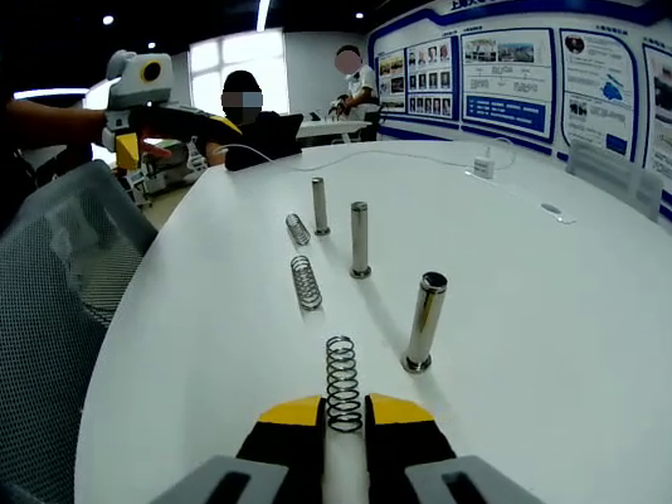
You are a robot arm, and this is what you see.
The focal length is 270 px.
Operator: From this vantage point, how far off is point (286, 400)? Tell me briefly.
Robot: I'd say 118mm.
Operator: Give an estimate of the distance between point (464, 73) and point (537, 199). Tell me briefly.
Robot: I'd say 2703mm.
Operator: how far is point (331, 43) from point (332, 362) in real life
Tell me briefly.
Robot: My estimate is 5140mm.
Operator: What is the depth value of point (331, 43)? Tell me briefly.
Robot: The depth is 3630mm.
Operator: Distance to point (464, 73) exceeds distance to point (156, 426) by how much? Tell me briefly.
Robot: 2006mm more distance.
Operator: What's the camera's distance to point (332, 362)? Tell me briefly.
Robot: That's 138mm.
